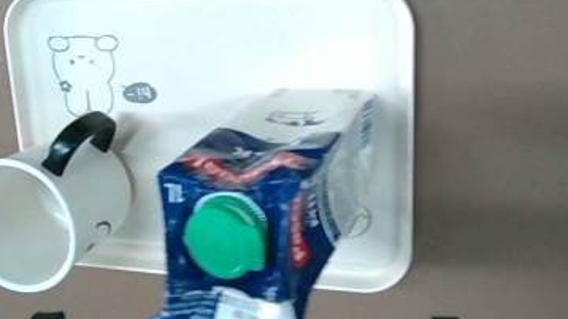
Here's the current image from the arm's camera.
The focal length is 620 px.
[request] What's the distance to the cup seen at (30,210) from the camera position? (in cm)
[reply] ~47.1 centimeters
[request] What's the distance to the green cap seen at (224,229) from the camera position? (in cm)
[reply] ~24.0 centimeters
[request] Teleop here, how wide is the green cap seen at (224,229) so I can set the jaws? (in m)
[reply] ~0.034 meters
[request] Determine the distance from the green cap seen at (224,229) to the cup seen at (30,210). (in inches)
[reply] ~11.5 inches
